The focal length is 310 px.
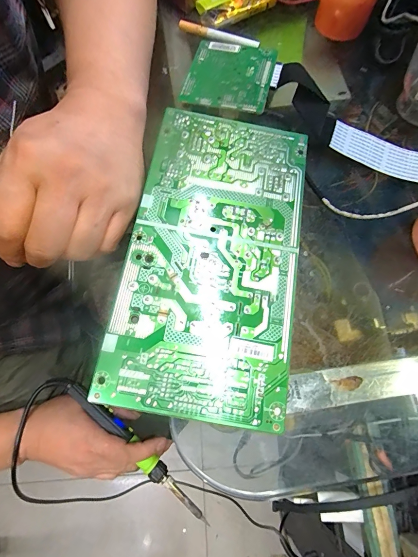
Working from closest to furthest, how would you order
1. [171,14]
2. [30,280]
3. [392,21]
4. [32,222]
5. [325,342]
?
[32,222], [325,342], [392,21], [171,14], [30,280]

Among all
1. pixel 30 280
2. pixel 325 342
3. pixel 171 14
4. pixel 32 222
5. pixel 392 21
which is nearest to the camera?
pixel 32 222

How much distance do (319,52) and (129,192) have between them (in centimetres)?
28.5

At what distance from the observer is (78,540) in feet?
2.799

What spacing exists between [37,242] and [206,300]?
4.19 inches

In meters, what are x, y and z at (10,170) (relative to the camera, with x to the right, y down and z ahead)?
(-0.110, -0.060, 0.173)

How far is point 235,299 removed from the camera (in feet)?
0.652

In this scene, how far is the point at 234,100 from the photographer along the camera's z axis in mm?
254

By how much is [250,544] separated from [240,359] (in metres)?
0.942

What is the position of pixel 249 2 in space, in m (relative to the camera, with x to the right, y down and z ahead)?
(0.040, -0.277, 0.313)

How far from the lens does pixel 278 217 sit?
0.721 ft

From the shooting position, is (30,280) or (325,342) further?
(30,280)

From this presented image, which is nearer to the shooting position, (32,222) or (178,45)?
(32,222)

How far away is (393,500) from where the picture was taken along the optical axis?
11.52 inches

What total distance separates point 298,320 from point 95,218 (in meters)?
0.151

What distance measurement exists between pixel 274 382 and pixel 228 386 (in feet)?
0.090

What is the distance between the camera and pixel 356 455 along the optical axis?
13.14 inches

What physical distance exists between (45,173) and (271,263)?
0.483ft

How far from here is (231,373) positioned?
185mm

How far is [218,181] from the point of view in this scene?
22.6cm

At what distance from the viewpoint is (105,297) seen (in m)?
0.346

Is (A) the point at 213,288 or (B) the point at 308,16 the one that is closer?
(A) the point at 213,288

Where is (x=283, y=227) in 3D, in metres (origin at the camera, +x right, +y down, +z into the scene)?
(0.052, -0.035, 0.218)
